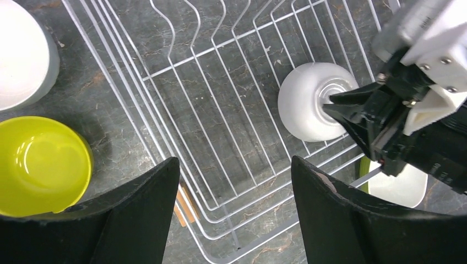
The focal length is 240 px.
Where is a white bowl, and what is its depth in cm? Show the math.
Pixel: (316, 80)
Edge pixels: (304, 140), (325, 62)
Size in the image = sqrt((325 - 304)**2 + (140 - 62)**2) = 81 px
Real size ~ 10.2 cm
Distance = focal length * real size / size in the image = 240 * 10.2 / 81 = 30.2 cm
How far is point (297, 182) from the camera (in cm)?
13.2
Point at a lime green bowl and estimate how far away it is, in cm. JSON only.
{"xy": [45, 156], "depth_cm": 29.0}
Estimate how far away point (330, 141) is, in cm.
37.3
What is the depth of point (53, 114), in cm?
29.6
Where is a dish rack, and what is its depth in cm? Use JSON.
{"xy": [196, 59], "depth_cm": 32.4}
